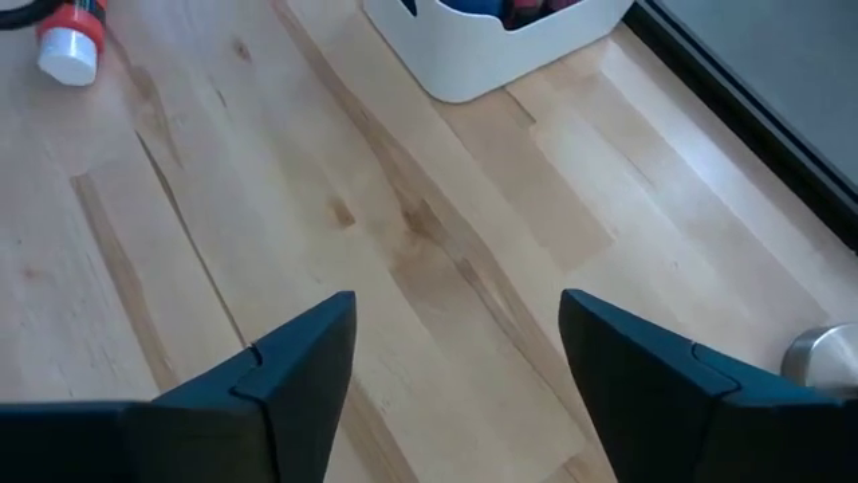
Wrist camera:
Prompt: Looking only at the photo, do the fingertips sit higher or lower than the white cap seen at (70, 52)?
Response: Lower.

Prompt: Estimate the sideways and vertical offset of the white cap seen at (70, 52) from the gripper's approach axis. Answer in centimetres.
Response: 23.0 cm left / 6.9 cm up.

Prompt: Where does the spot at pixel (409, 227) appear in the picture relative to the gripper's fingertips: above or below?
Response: Above.

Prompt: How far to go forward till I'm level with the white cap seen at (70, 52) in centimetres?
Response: About 19.3 cm.

